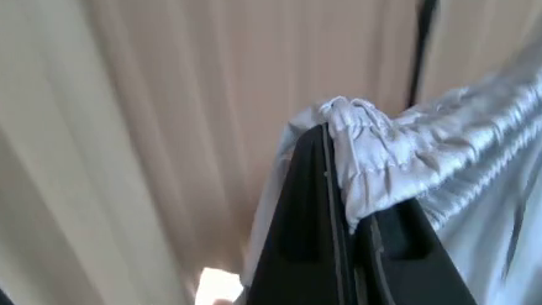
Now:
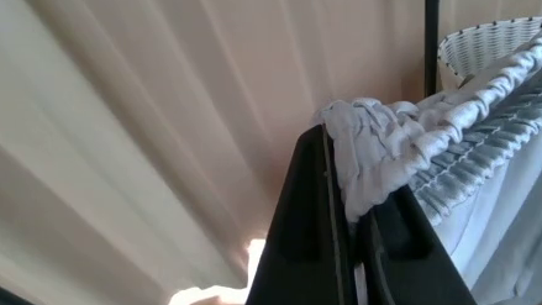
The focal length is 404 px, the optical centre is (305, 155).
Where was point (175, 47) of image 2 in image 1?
[191, 72]
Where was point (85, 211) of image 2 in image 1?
[57, 207]
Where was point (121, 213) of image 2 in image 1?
[92, 216]
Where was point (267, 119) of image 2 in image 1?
[251, 155]
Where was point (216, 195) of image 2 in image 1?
[186, 218]
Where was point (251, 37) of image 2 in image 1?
[255, 79]
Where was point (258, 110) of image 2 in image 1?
[245, 145]
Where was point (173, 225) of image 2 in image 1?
[141, 236]
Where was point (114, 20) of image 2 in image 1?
[143, 37]
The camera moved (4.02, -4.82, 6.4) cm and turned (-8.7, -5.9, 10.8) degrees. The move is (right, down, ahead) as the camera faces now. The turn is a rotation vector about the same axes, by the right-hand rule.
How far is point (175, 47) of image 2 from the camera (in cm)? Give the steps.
In image 1: (191, 72)
Lens distortion: small
With the camera's turn undone = (191, 72) rotated by (8.7, 5.9, -10.8) degrees = (212, 29)
Shift in x = 212 - 175 = 37 px
Pixels from centre = 212 - 305 = -93 px
Depth = (focal length * move right - pixels from centre * move ahead) / shift = (404 * 4.02 - (-93) * 6.4) / 37 = (1624.08 - (-595.2)) / 37 = 2219.28 / 37 = 60.0 cm
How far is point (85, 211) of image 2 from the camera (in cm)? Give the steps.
In image 1: (57, 207)
Lens distortion: small
With the camera's turn undone = (57, 207) rotated by (8.7, 5.9, -10.8) degrees = (121, 183)
Shift in x = 121 - 85 = 36 px
Pixels from centre = 121 - 305 = -184 px
Depth = (focal length * move right - pixels from centre * move ahead) / shift = (404 * 4.02 - (-184) * 6.4) / 36 = (1624.08 - (-1177.6)) / 36 = 2801.68 / 36 = 77.8 cm
